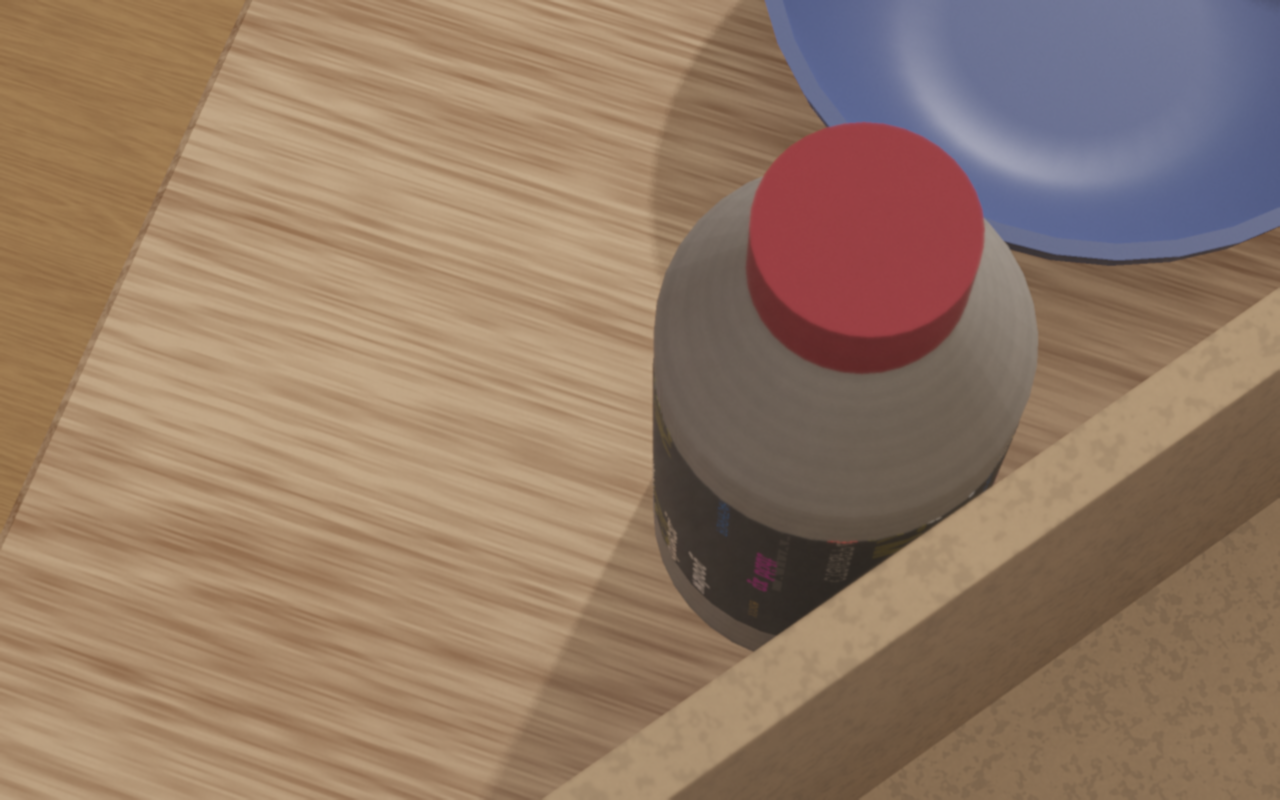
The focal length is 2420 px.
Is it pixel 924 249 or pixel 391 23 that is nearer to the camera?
pixel 924 249

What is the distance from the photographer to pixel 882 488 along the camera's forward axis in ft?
1.082

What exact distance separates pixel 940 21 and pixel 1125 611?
0.116 metres

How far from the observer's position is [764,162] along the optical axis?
0.442 metres

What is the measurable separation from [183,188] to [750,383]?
0.512 feet

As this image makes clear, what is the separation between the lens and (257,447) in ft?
1.389

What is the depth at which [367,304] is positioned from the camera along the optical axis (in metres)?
0.433

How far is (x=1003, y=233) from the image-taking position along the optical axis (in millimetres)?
403

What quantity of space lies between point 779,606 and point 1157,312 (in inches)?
3.93

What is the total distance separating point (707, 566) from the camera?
381mm

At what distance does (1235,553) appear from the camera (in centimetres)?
41.3

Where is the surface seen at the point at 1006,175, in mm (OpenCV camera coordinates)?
(66, -40, 435)

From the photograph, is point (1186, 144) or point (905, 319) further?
point (1186, 144)

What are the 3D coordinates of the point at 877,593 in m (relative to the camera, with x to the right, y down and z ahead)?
(0.028, 0.023, 0.289)

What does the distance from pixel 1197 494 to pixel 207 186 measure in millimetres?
192

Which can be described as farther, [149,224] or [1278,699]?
[149,224]

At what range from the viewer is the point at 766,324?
31.7cm
